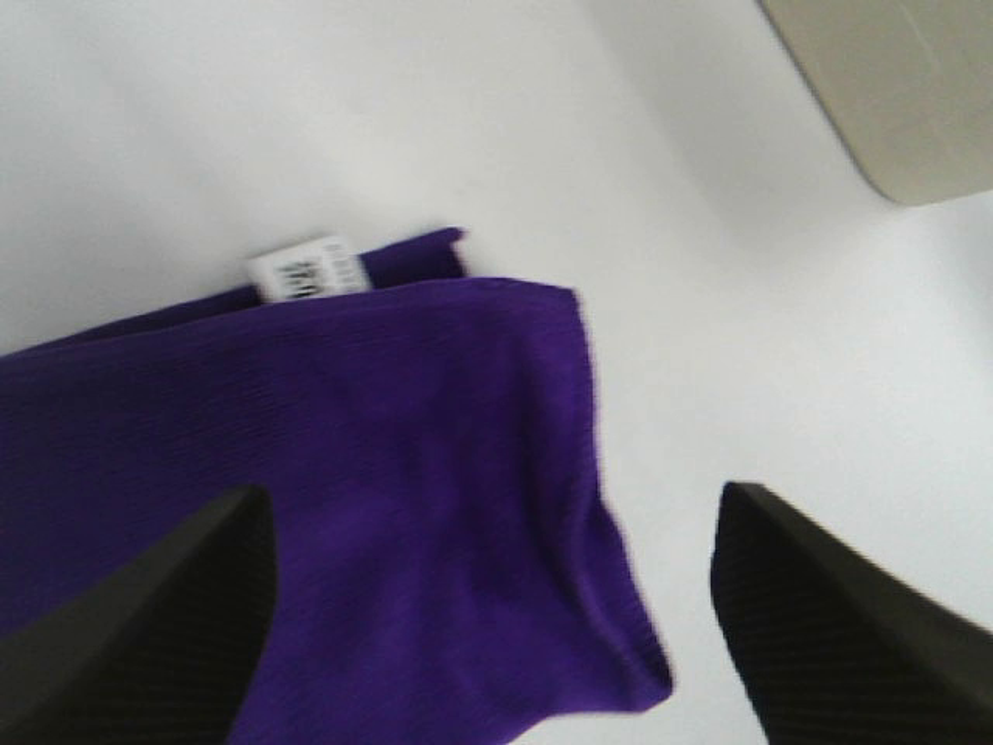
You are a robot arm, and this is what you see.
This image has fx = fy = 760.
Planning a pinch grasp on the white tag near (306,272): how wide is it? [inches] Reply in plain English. The physical width of the white tag near (306,272) comes out to 0.6 in.
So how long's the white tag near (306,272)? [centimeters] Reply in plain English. The span of the white tag near (306,272) along its longest direction is 3.0 cm.
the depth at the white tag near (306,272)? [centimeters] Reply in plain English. The distance from the camera to the white tag near (306,272) is 20.6 cm.
